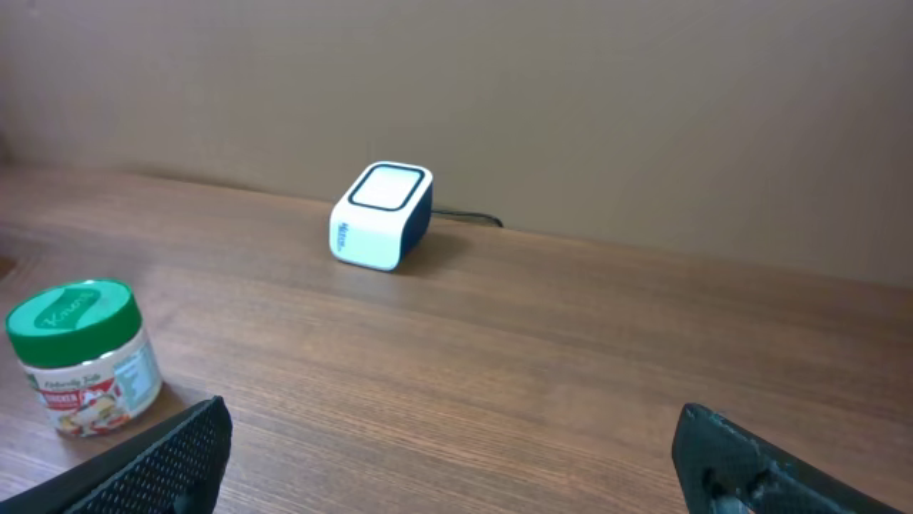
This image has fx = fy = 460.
Could you tell me how far to the left or right the green-lidded jar near (74, 327) is from the fingers?
left: 22.4 centimeters
Current distance from fingertips to the white barcode scanner near (381, 213)?
42.1 centimeters
How far forward until the jaws are level with the green-lidded jar near (74, 327)?
15.5 centimeters
